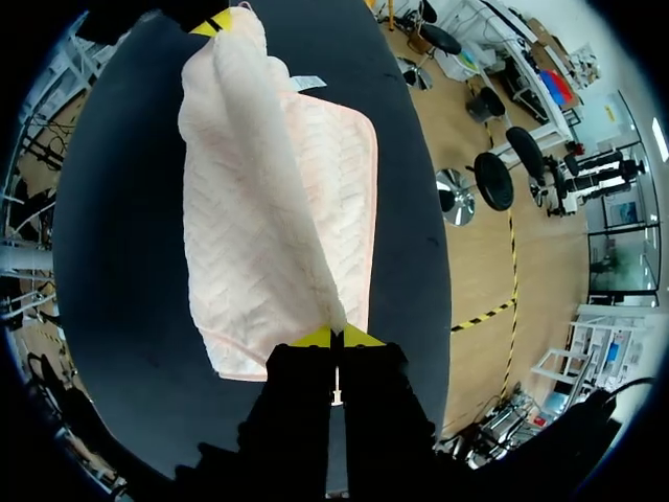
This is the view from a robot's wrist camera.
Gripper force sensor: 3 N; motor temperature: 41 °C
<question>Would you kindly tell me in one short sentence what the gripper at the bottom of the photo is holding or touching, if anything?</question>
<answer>It is gripping the edge of a pale, textured cloth.</answer>
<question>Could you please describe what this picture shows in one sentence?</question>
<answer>A wide-angle view shows a pale, quilted-looking cloth on a dark tabletop between two grippers with yellow tips, with stools, shelves and equipment in the room around it.</answer>
<question>Okay, the surface at <384, 269> versus the surface at <467, 282>: which one's closer to the camera?</question>
<answer>surface at <384, 269></answer>
<question>Between the surface at <310, 249> and the small white label at <307, 82>, which is nearer the lens?</question>
<answer>surface at <310, 249></answer>
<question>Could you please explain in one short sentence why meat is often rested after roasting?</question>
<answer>Resting lets the juices settle back through the meat so that fewer run out when it is carved.</answer>
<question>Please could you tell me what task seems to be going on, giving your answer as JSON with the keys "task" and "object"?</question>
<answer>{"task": "folding or spreading out a cloth", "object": "pale textured cloth"}</answer>
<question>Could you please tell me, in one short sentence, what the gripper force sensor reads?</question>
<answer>The gripper force sensor reads 3 N.</answer>
